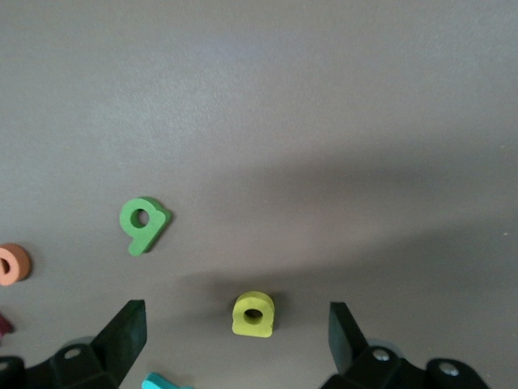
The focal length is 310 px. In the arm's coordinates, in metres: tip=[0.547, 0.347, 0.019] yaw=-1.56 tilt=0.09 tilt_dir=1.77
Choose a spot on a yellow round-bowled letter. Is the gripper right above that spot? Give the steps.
Yellow round-bowled letter: at (252, 314)
Going straight down, the gripper lands at: (245, 291)
Gap right in the image ≈ 0.004 m
Gap up in the image ≈ -0.017 m
Image right, in the arm's axes = (cos(yaw), sin(yaw)) = (cos(-1.56), sin(-1.56)) = (0.011, -1.000)
Image up, in the arm's axes = (-sin(yaw), cos(yaw)) = (1.000, 0.011)
Move = gap right · image right + gap up · image up = 0.004 · (0.011, -1.000) + (-0.017) · (1.000, 0.011) = (-0.017, -0.004) m
New position = tip + move = (0.547, 0.347) + (-0.017, -0.004) = (0.530, 0.343) m
Distance to move = √((-0.017)² + (-0.004)²) = 0.017 m
Lined up (within 0.02 m)? 0.017 < 0.02, so yes
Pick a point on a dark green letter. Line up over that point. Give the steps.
Dark green letter: at (143, 224)
Going straight down, the gripper lands at: (245, 291)
Gap right in the image ≈ -0.061 m
Gap up in the image ≈ 0.040 m
Image right, in the arm's axes = (cos(yaw), sin(yaw)) = (cos(-1.56), sin(-1.56)) = (0.011, -1.000)
Image up, in the arm's axes = (-sin(yaw), cos(yaw)) = (1.000, 0.011)
Move = gap right · image right + gap up · image up = -0.061 · (0.011, -1.000) + 0.040 · (1.000, 0.011) = (0.039, 0.061) m
New position = tip + move = (0.547, 0.347) + (0.039, 0.061) = (0.586, 0.408) m
Distance to move = √(0.039² + 0.061²) = 0.072 m
Lined up to begin with (within 0.02 m)? 0.072 ≥ 0.02, so no
